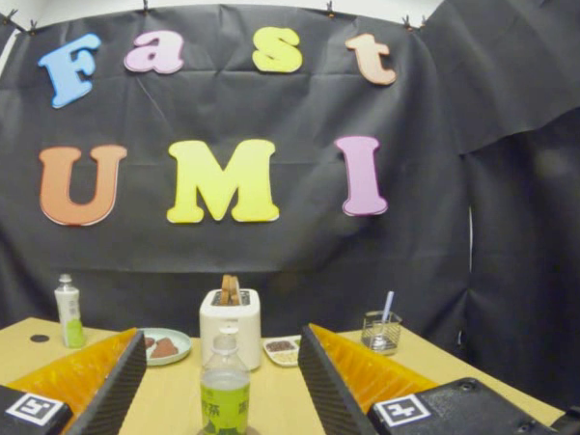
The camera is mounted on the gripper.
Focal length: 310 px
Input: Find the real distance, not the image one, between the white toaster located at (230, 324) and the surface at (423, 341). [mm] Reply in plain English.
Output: The distance separating the white toaster located at (230, 324) and the surface at (423, 341) is roughly 478 mm.
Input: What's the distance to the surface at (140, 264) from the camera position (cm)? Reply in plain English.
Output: The camera sees the surface at (140, 264) at a depth of 80 cm.
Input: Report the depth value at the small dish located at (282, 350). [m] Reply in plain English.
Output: Looking through the camera, the small dish located at (282, 350) is about 0.64 m away.
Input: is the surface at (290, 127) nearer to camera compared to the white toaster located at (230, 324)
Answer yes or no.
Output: no
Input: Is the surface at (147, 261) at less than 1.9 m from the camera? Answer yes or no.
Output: yes
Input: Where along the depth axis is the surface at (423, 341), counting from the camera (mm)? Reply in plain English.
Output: Seen from the camera, the surface at (423, 341) lies at a depth of 657 mm.
